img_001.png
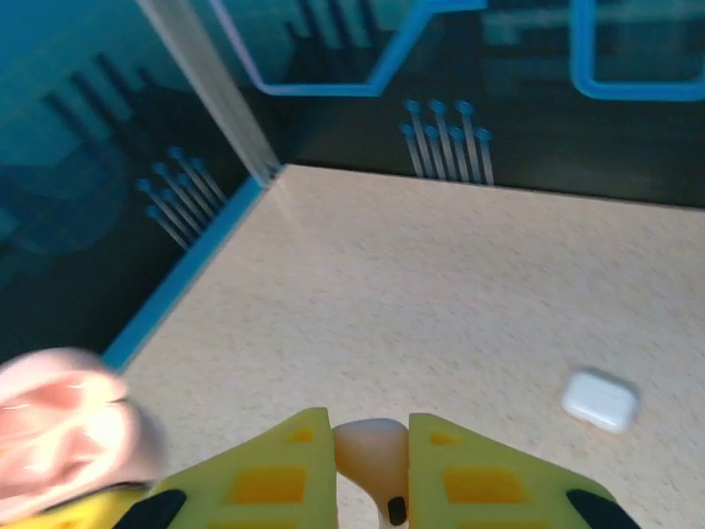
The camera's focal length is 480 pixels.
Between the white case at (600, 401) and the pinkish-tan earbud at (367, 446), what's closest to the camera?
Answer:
The pinkish-tan earbud.
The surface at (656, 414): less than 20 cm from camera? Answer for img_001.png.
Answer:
No.
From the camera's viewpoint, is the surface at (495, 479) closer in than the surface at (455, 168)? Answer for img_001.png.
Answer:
Yes.
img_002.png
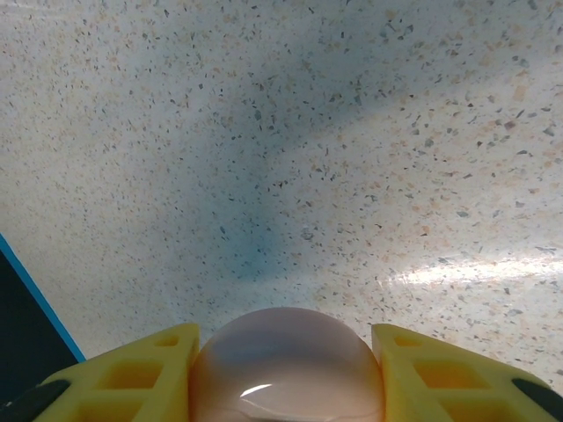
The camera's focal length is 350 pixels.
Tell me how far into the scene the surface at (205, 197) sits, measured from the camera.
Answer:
22.8 cm.
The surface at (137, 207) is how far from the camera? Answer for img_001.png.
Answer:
73.3 cm.
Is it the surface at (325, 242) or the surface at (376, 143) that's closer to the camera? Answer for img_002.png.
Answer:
The surface at (376, 143).
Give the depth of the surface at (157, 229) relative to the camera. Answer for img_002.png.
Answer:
27.1 cm.
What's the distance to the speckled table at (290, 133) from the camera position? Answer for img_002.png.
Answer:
17.6 cm.
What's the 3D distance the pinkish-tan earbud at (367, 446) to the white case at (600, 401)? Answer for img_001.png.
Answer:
41.0 cm.
